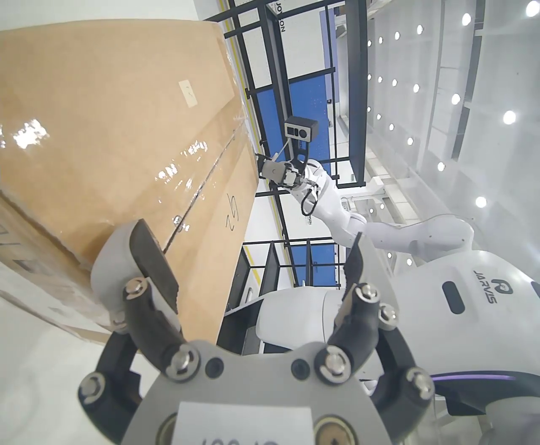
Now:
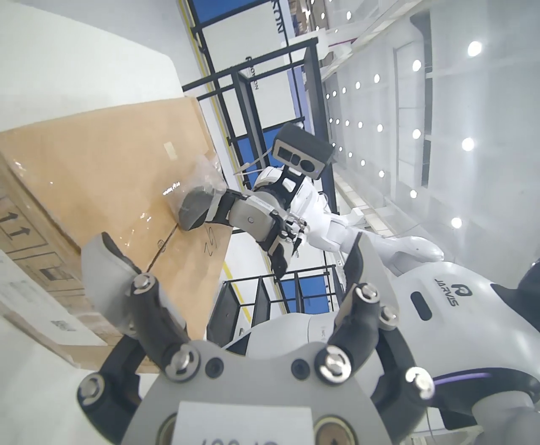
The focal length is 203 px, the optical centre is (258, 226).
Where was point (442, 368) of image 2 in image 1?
[464, 365]
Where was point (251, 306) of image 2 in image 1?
[261, 269]
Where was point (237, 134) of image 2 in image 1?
[257, 85]
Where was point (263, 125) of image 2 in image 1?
[289, 75]
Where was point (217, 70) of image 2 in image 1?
[237, 3]
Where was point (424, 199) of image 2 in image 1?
[452, 173]
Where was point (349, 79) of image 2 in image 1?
[387, 28]
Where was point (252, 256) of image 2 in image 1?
[265, 220]
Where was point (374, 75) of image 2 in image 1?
[417, 26]
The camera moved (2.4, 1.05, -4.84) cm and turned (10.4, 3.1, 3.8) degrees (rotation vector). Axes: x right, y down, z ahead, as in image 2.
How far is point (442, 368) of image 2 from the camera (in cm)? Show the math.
In image 1: (464, 365)
Lens distortion: too large to triangulate
Depth ≈ 32.1 cm
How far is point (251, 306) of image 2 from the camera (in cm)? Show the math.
In image 1: (261, 269)
Lens distortion: small
With the camera's turn undone = (261, 269) rotated by (-10.4, -3.1, -3.8) degrees = (254, 310)
Disparity in y = 310 − 306 = 4 px, too small to triangulate
Depth ≈ 219.5 cm
